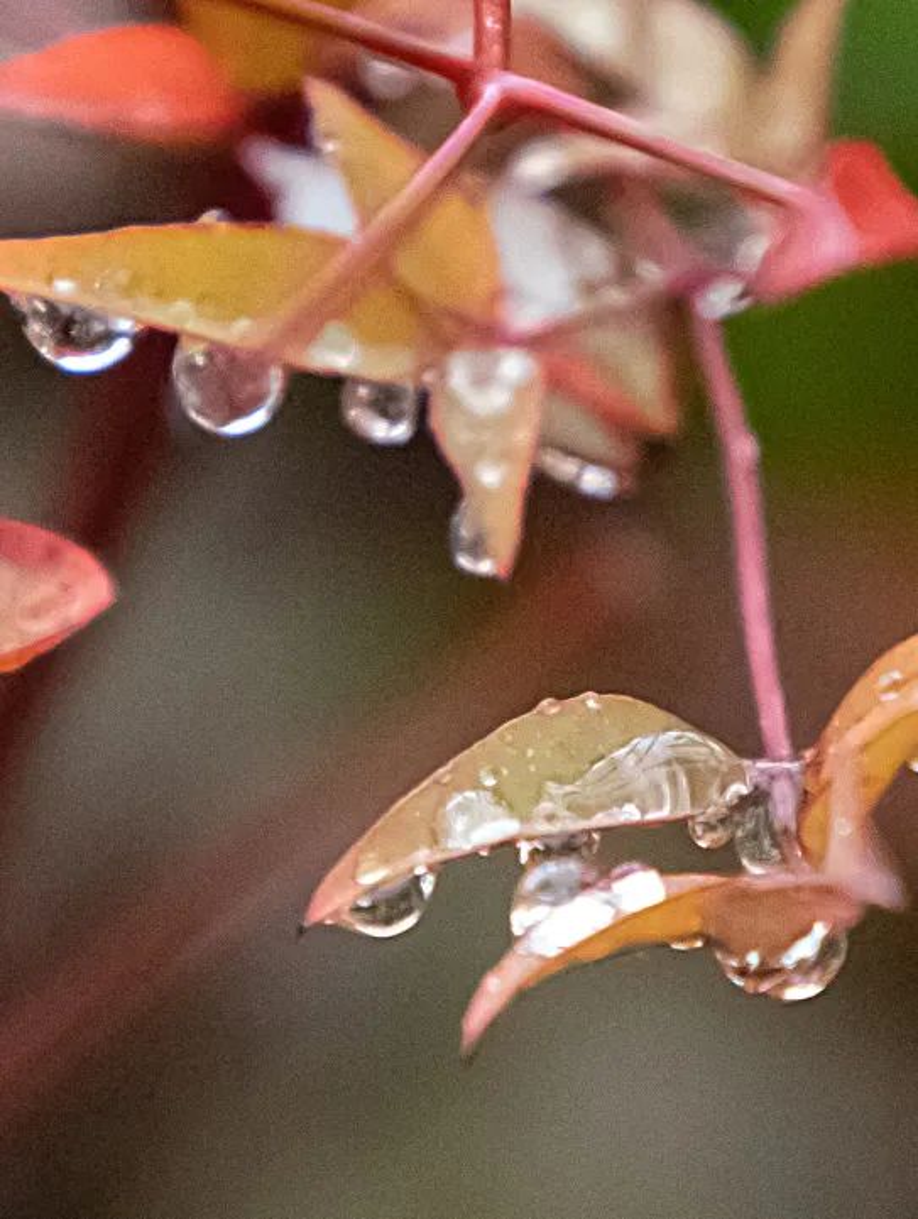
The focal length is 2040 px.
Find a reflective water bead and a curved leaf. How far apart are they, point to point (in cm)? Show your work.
Reflective water bead: at (790, 966), depth ≈ 9.0 cm
Curved leaf: at (540, 792), depth ≈ 8.3 cm
Difference across the image ≈ 1.4 cm
Depth difference = 9.0 - 8.3 = 0.7 cm
Straight-line distance = sqrt(difference across the image^2 + depth difference^2) = sqrt(1.4^2 + 0.7^2) = 1.6 cm
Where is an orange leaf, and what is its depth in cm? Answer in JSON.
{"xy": [442, 229], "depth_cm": 10.0}
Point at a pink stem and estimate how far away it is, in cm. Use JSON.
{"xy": [746, 531], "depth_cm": 10.8}
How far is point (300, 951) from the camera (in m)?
0.14
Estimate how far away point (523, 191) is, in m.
0.13
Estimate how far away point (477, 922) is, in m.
0.14
